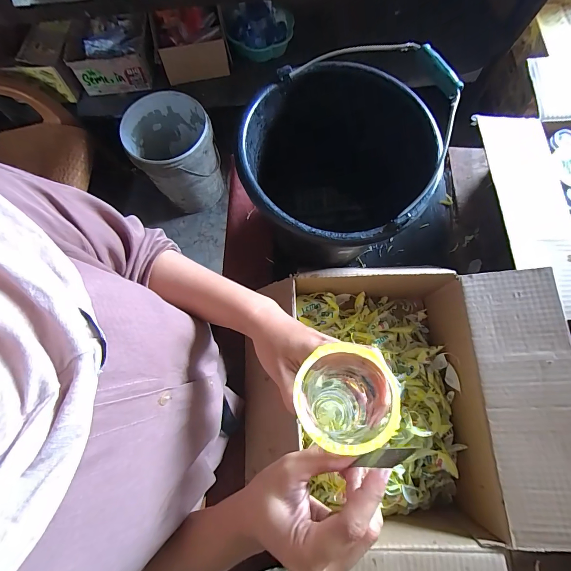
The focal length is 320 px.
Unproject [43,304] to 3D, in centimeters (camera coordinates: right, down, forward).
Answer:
(-14.0, 1.1, 18.3)

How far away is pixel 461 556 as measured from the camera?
1.220 ft

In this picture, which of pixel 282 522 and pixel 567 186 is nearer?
pixel 282 522

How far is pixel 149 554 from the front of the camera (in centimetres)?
23.0

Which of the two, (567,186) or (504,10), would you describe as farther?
(504,10)

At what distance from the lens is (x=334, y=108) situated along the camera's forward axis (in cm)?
56.0

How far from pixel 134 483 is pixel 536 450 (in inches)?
17.79

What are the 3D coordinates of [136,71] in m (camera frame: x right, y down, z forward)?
(-0.528, -0.757, 1.125)

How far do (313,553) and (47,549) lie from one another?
0.148 m

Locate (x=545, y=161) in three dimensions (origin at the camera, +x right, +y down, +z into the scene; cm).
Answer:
(42.3, -20.3, 51.8)

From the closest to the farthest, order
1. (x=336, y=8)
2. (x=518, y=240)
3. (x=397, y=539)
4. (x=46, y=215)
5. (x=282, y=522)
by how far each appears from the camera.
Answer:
(x=282, y=522) < (x=46, y=215) < (x=397, y=539) < (x=518, y=240) < (x=336, y=8)

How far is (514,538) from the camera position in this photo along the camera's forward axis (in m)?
0.368

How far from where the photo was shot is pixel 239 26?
116.7cm

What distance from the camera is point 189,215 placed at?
1.389m

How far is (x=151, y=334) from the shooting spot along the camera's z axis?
25.1 centimetres

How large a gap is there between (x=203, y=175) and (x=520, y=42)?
4.187 ft

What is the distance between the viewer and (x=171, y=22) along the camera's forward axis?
3.756 ft

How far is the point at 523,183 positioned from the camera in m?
0.502

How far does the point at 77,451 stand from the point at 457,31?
1634mm

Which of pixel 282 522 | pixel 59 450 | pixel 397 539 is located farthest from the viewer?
pixel 397 539

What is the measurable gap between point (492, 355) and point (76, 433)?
464 mm

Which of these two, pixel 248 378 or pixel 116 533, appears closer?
pixel 116 533

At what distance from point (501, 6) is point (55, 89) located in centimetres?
157.6
